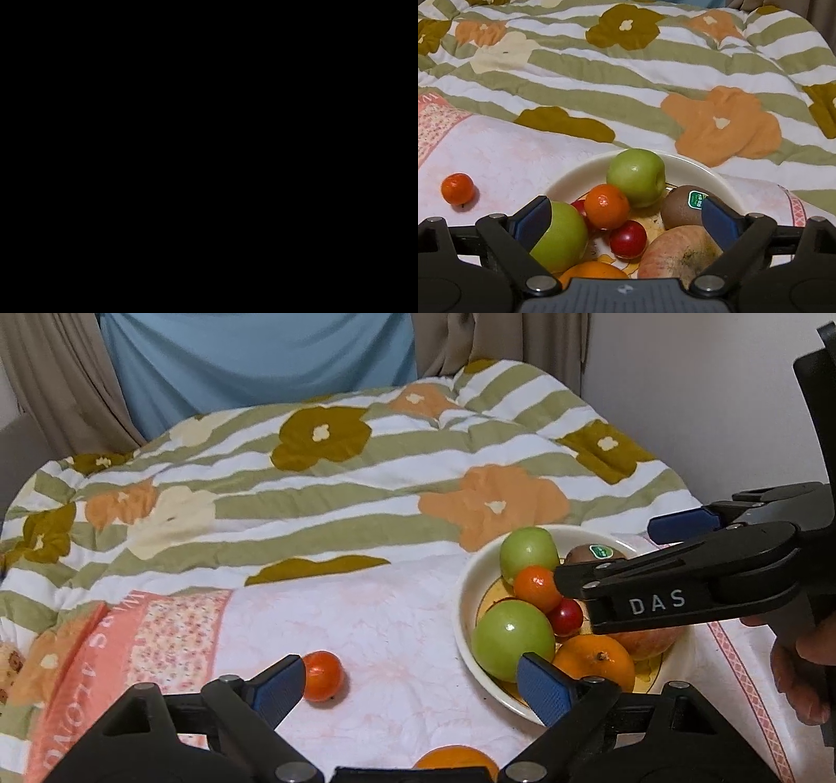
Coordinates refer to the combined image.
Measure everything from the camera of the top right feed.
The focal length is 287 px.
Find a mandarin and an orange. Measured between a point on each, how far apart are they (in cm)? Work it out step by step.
Mandarin: pixel (606, 206), depth ≈ 21.2 cm
Orange: pixel (593, 269), depth ≈ 17.8 cm
Difference in the image plane ≈ 3.8 cm
Depth difference = 21.2 − 17.8 = 3.4 cm
Distance = √(difference in the image plane² + depth difference²) = √(3.8² + 3.4²) = 5.1 cm
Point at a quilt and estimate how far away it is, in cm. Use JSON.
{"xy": [620, 81], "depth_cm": 72.1}
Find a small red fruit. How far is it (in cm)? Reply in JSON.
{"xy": [628, 238], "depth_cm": 21.9}
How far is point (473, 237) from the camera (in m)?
0.080
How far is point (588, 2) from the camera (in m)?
1.019
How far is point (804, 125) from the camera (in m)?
0.568
